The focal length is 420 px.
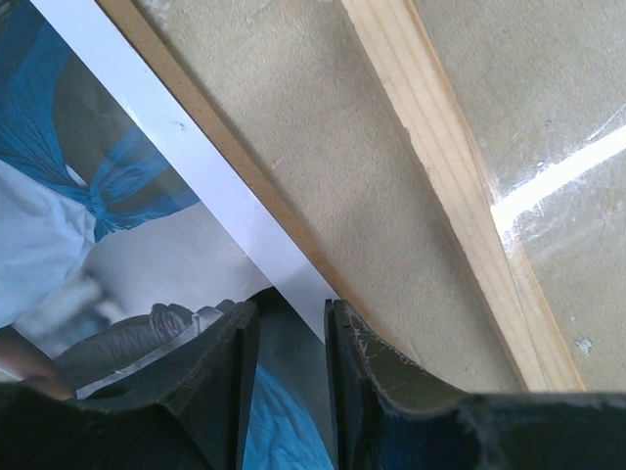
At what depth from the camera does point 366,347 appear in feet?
0.317

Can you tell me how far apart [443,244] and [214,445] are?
0.324ft

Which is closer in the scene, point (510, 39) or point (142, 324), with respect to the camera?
point (510, 39)

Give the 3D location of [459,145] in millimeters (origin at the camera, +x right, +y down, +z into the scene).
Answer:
(46, -28, 132)

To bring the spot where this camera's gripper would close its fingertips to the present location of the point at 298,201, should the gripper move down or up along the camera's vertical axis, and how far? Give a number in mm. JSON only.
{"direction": "up", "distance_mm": 38}

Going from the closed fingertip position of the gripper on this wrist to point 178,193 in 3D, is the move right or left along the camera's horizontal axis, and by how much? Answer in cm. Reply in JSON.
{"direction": "left", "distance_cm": 4.0}

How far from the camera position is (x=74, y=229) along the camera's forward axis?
0.505ft

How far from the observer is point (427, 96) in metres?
0.126

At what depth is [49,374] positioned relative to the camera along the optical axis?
0.565 feet

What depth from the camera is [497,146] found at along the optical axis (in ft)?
0.449

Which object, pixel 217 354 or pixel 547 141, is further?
pixel 547 141

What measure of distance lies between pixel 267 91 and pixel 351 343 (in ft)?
0.278

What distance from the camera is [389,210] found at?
0.145m

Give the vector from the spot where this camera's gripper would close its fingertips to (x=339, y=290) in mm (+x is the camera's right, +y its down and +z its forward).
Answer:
(17, -7, 3)

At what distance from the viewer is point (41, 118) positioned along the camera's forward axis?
14.3 cm

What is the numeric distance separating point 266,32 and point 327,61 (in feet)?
0.069

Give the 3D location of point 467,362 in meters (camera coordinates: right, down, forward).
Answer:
(0.059, 0.049, 0.159)

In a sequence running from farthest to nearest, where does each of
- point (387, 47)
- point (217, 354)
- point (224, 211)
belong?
point (224, 211) > point (387, 47) > point (217, 354)

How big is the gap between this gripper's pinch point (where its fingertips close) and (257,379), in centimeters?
3.9

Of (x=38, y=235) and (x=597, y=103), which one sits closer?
(x=597, y=103)

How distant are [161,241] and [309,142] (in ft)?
0.210

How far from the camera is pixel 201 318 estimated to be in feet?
0.524

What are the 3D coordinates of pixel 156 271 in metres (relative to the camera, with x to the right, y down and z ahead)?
(-0.058, 0.014, 0.156)

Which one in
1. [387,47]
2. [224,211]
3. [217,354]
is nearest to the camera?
[217,354]

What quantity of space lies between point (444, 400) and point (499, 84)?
4.19 inches

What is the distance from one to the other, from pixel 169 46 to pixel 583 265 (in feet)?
0.521

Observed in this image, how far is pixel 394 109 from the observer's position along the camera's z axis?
0.129 m
